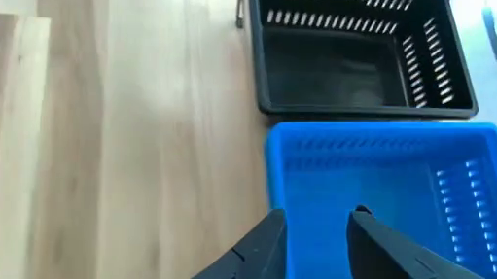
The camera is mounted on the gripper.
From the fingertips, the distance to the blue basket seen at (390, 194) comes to 205 millimeters.
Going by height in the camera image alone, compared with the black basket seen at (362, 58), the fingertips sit lower.
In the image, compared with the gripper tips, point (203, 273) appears lower.
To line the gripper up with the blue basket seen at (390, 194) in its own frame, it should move 85 millimeters right and 72 millimeters down.
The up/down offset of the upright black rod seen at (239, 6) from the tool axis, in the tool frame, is 95 millimeters up.
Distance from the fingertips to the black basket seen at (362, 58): 260 millimeters.
